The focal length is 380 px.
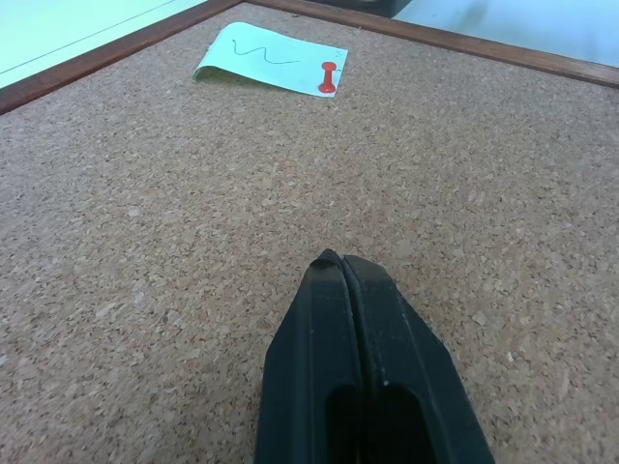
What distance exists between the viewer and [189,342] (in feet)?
0.315

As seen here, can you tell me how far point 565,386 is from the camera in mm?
88

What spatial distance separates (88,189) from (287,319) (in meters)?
0.096

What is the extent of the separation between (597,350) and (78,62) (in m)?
0.246

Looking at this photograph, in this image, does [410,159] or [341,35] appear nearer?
[410,159]

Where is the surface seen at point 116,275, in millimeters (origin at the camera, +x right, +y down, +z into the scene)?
(-55, 11, 109)

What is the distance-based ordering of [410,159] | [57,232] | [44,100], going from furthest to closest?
1. [44,100]
2. [410,159]
3. [57,232]

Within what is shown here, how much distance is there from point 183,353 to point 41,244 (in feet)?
0.205

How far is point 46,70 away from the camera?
18.9 centimetres

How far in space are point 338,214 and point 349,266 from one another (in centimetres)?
3.6

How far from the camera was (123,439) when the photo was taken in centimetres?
8.2

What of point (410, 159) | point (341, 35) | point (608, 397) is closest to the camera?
point (608, 397)

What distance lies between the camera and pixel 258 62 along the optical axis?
19.0 centimetres

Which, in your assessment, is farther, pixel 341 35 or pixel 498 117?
pixel 341 35

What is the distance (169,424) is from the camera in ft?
0.274

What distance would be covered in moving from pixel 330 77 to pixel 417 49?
59mm

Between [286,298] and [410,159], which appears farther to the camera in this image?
[410,159]

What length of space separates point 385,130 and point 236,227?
0.249ft

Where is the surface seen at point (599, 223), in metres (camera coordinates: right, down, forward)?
(0.095, -0.005, 0.122)

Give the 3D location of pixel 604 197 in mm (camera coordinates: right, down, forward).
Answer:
(103, -14, 129)

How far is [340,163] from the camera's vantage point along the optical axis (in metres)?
0.142

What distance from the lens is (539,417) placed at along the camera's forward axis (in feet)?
0.275

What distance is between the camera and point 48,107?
170 mm
